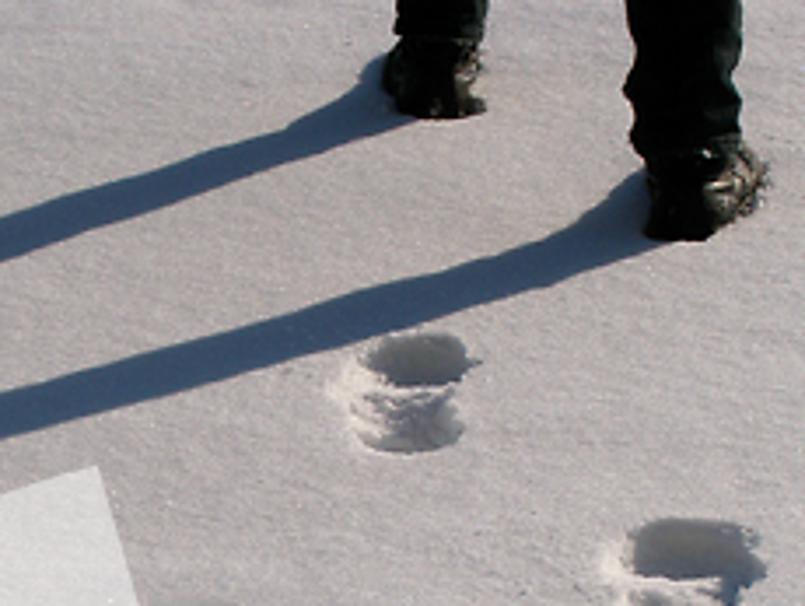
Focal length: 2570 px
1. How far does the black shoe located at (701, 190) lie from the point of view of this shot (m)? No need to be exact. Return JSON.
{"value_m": 2.88}
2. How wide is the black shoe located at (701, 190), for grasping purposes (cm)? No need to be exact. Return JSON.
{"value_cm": 9}
